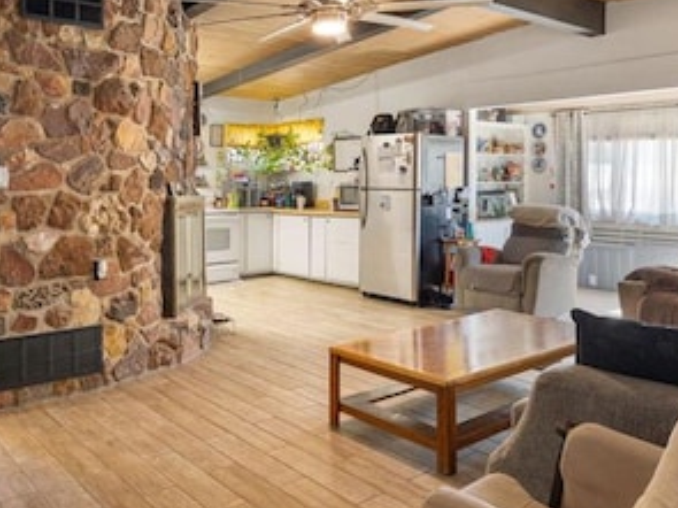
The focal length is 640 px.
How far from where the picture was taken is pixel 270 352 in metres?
4.76

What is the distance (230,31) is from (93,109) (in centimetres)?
219

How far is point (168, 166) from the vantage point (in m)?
4.27

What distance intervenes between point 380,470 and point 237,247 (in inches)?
196

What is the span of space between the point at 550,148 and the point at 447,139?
5.40ft

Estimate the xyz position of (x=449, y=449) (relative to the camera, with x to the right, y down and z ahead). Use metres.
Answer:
(0.46, 0.83, 2.98)

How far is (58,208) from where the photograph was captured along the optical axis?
3.61m

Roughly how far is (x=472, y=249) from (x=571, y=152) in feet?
7.07

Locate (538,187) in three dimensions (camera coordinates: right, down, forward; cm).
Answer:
(226, -82, 762)

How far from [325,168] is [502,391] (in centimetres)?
468

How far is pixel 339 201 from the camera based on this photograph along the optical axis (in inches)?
308

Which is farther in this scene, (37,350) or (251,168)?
(251,168)

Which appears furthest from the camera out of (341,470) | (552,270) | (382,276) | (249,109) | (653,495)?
(249,109)

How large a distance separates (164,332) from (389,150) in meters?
3.22

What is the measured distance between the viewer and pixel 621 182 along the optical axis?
700cm

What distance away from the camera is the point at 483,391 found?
4.05 m

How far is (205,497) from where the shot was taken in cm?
270

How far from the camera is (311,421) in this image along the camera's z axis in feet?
11.5

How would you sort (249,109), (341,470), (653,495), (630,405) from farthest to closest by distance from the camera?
(249,109) → (341,470) → (630,405) → (653,495)

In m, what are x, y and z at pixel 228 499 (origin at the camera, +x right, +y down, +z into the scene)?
(-0.47, 0.98, 2.69)

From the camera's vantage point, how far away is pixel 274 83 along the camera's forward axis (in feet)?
25.0

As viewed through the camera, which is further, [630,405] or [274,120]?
[274,120]

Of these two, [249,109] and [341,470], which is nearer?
[341,470]
